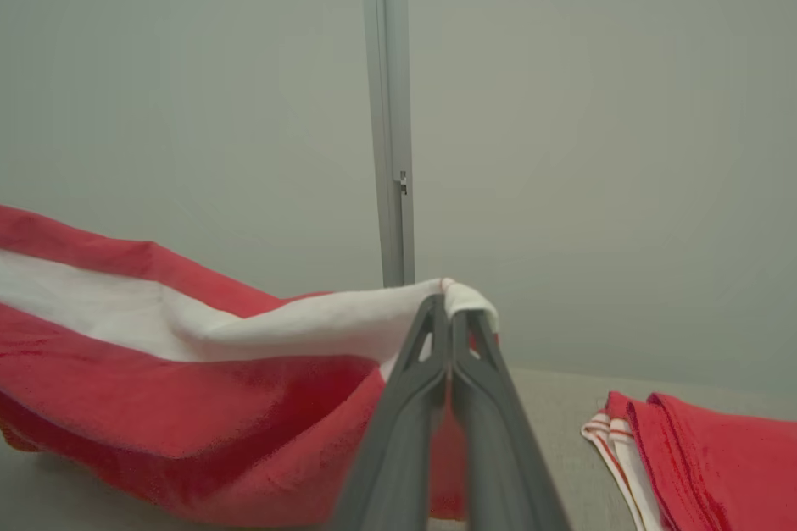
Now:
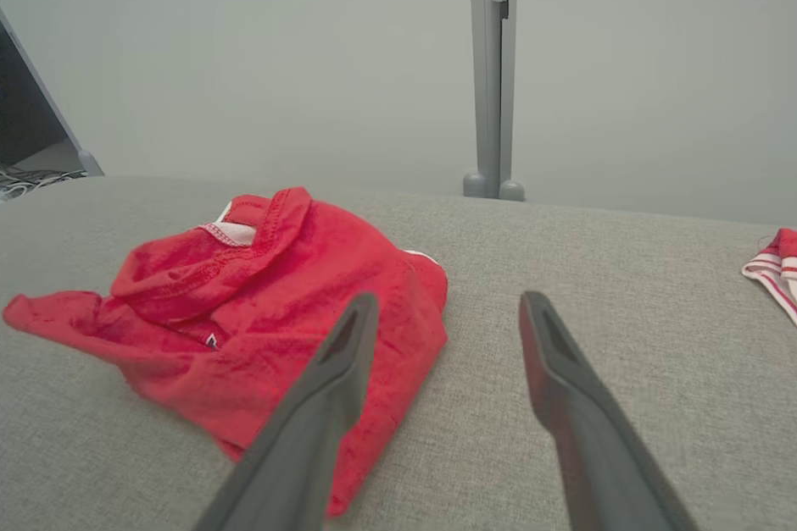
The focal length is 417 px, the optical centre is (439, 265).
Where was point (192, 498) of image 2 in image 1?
out of view
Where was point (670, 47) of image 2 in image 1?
[538, 222]
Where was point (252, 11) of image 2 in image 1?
[178, 169]
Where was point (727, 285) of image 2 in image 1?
[566, 447]
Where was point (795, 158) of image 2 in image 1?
[654, 313]
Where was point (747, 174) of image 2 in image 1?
[617, 325]
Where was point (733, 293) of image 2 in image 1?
[570, 455]
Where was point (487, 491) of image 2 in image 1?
out of view
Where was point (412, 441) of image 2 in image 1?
out of view
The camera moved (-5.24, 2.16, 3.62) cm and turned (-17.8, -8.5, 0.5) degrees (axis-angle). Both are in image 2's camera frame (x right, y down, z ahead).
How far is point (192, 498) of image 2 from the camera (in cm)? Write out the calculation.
Match in image 1: out of view, so can't triangulate
Depth by eye ≈ 18.2 cm
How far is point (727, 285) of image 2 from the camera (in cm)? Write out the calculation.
Match in image 1: (566, 447)
Lens distortion: small
With the camera's turn undone = (566, 447) rotated by (17.8, 8.5, -0.5) degrees = (625, 311)
Shift in x = 625 - 727 = -102 px
Pixels from centre = 625 - 439 = 186 px
Depth = (focal length * move right - pixels from centre * move ahead) / shift = (417 * (-5.24) - 186 * 3.62) / (-102) = (-2185.08 - 673.32) / (-102) = -2858.4 / (-102) = 28.0 cm
